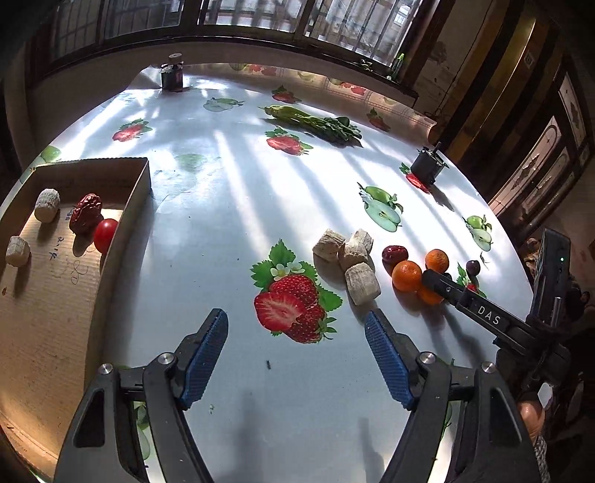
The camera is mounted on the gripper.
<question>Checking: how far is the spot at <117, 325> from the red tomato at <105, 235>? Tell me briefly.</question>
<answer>Best guess: 2.9 inches.</answer>
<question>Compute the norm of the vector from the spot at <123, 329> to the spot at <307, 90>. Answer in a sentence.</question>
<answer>I get 25.0 inches.</answer>
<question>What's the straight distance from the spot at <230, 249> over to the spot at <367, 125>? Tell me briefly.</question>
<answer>approx 20.3 inches</answer>
